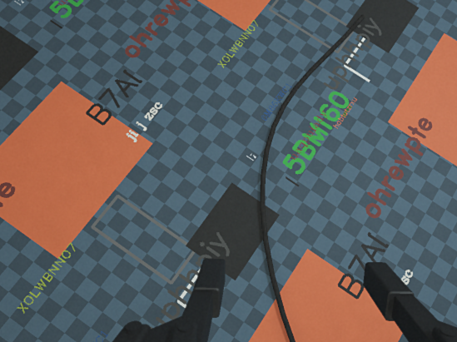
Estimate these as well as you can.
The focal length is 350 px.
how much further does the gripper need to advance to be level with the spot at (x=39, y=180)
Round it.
0.12 meters
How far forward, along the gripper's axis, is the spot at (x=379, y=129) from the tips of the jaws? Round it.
0.16 meters
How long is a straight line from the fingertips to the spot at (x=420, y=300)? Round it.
0.16 meters
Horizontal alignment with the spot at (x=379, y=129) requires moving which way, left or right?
right
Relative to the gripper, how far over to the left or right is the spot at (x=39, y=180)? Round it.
left 0.18 meters
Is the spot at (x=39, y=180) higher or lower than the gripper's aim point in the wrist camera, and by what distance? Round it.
up 0.02 meters
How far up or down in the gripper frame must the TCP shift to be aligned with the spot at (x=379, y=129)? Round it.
up 0.06 meters
